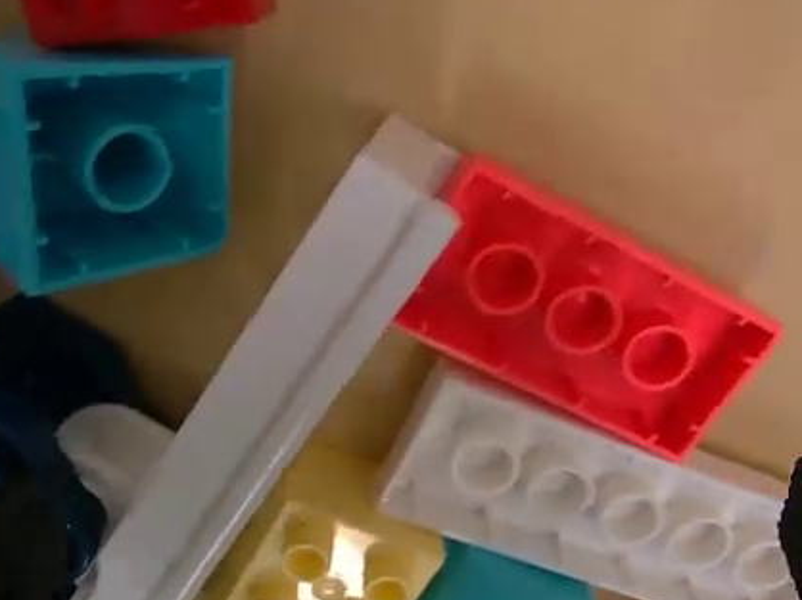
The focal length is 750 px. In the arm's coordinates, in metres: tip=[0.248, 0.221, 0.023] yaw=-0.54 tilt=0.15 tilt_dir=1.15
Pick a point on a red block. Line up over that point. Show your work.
Red block: at (588, 305)
Going straight down, the gripper lands at: (428, 359)
Error right in the image ≈ 0.027 m
Error up in the image ≈ 0.009 m
Image right, in the arm's axes = (cos(yaw), sin(yaw)) = (cos(-0.54), sin(-0.54)) = (0.858, -0.514)
Image up, in the arm's axes = (-sin(yaw), cos(yaw)) = (0.514, 0.858)
Move = error right × image right + error up × image up = 0.027 × (0.858, -0.514) + 0.009 × (0.514, 0.858) = (0.028, -0.006) m
Goal = tip + move = (0.248, 0.221) + (0.028, -0.006) = (0.276, 0.215) m
Distance to move = √(0.028² + (-0.006)²) = 0.029 m
Lined up to begin with (within 0.02 m)? 0.029 ≥ 0.02, so no
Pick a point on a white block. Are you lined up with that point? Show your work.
White block: at (588, 499)
Going straight down, the gripper lands at: (428, 359)
Error right in the image ≈ 0.029 m
Error up in the image ≈ -0.029 m
Image right, in the arm's axes = (cos(yaw), sin(yaw)) = (cos(-0.54), sin(-0.54)) = (0.858, -0.514)
Image up, in the arm's axes = (-sin(yaw), cos(yaw)) = (0.514, 0.858)
Move = error right × image right + error up × image up = 0.029 × (0.858, -0.514) + (-0.029) × (0.514, 0.858) = (0.010, -0.040) m
Goal = tip + move = (0.248, 0.221) + (0.010, -0.040) = (0.258, 0.181) m
Distance to move = √(0.010² + (-0.040)²) = 0.041 m
Lined up (within 0.02 m)? 0.041 ≥ 0.02, so no
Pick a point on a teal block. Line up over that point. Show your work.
Teal block: at (100, 165)
Going straight down, the gripper lands at: (428, 359)
Error right in the image ≈ -0.049 m
Error up in the image ≈ 0.037 m
Image right, in the arm's axes = (cos(yaw), sin(yaw)) = (cos(-0.54), sin(-0.54)) = (0.858, -0.514)
Image up, in the arm's axes = (-sin(yaw), cos(yaw)) = (0.514, 0.858)
Move = error right × image right + error up × image up = -0.049 × (0.858, -0.514) + 0.037 × (0.514, 0.858) = (-0.023, 0.057) m
Goal = tip + move = (0.248, 0.221) + (-0.023, 0.057) = (0.225, 0.278) m
Distance to move = √((-0.023)² + 0.057²) = 0.061 m
Lined up to begin with (within 0.02 m)? 0.061 ≥ 0.02, so no
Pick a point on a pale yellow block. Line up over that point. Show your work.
Pale yellow block: at (323, 570)
Going straight down, the gripper lands at: (428, 359)
Error right in the image ≈ -0.020 m
Error up in the image ≈ -0.039 m
Image right, in the arm's axes = (cos(yaw), sin(yaw)) = (cos(-0.54), sin(-0.54)) = (0.858, -0.514)
Image up, in the arm's axes = (-sin(yaw), cos(yaw)) = (0.514, 0.858)
Move = error right × image right + error up × image up = -0.020 × (0.858, -0.514) + (-0.039) × (0.514, 0.858) = (-0.037, -0.023) m
Goal = tip + move = (0.248, 0.221) + (-0.037, -0.023) = (0.211, 0.198) m
Distance to move = √((-0.037)² + (-0.023)²) = 0.044 m
Lined up to begin with (within 0.02 m)? 0.044 ≥ 0.02, so no
